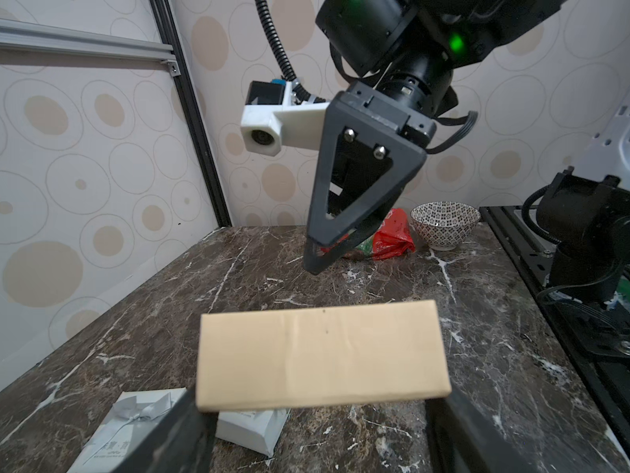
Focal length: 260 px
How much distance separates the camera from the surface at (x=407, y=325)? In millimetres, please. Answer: About 83 millimetres.
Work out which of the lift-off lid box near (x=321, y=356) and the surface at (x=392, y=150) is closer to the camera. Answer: The lift-off lid box near (x=321, y=356) is the nearer one.
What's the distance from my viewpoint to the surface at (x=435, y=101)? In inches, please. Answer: That's 8.5 inches.
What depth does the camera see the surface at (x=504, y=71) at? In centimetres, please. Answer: I'd estimate 51.5 centimetres.
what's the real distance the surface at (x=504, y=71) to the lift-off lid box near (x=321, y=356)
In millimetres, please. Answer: Around 666 millimetres, point to point.
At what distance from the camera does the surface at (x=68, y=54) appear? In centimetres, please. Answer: It's roughly 47.0 centimetres from the lens.
